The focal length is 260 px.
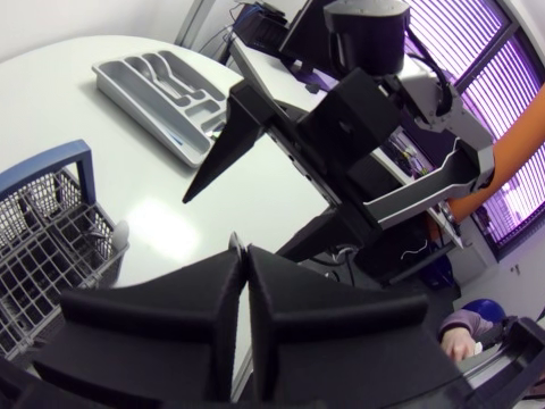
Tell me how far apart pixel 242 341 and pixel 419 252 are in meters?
1.79

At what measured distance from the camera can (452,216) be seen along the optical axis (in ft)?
5.21

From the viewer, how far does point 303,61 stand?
1182mm

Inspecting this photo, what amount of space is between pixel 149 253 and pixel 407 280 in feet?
7.91

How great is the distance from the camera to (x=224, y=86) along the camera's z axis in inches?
30.59

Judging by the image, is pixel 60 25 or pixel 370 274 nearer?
pixel 60 25

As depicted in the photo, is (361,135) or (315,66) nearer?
(361,135)

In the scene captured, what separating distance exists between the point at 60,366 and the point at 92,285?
0.722ft

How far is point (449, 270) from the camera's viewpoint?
234.9 cm

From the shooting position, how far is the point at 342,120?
5.72 inches

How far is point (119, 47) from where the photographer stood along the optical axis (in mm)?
596

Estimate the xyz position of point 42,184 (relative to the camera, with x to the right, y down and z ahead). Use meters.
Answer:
(-0.257, -0.017, 0.204)

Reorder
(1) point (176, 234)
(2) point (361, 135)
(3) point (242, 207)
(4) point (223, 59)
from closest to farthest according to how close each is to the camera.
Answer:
(2) point (361, 135)
(1) point (176, 234)
(3) point (242, 207)
(4) point (223, 59)

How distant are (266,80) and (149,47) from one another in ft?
1.70

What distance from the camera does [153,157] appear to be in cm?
46.2

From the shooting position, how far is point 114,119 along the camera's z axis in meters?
0.45

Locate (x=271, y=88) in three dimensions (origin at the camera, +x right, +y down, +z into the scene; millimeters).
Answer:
(6, -485, 1001)
